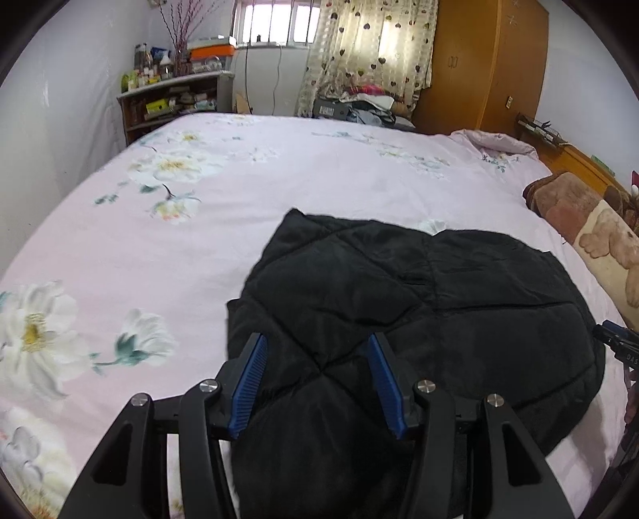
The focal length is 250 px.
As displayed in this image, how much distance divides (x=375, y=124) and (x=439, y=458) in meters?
1.595

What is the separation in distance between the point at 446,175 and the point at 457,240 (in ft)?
1.761

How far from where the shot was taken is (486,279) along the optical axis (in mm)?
164

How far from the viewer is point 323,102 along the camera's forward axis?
129.3 cm

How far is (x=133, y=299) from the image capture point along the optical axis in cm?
19.0

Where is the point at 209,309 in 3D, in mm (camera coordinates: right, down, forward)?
(-96, 31, 207)

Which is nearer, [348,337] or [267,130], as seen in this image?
[348,337]

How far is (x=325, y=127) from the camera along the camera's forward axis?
77.2 cm

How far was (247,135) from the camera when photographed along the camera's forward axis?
0.594 m

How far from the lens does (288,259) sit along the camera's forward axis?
6.85 inches

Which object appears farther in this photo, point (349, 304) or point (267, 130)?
point (267, 130)

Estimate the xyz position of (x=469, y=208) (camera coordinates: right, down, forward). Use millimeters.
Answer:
(352, -150, 465)

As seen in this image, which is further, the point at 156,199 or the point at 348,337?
the point at 156,199

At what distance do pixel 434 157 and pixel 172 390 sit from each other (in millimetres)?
926

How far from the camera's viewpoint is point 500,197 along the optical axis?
1.889 feet

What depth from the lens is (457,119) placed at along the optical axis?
109.3 centimetres

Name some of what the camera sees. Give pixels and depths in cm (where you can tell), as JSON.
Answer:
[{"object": "black quilted padded garment", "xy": [419, 304], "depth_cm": 15.3}, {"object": "heart-patterned curtain", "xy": [376, 44]}, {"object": "tall wooden wardrobe", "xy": [487, 60]}, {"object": "cluttered wooden shelf", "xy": [168, 100], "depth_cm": 99.8}, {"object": "pink flowered bed cover", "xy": [200, 224], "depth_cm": 28.4}]

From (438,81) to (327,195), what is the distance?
1638 mm
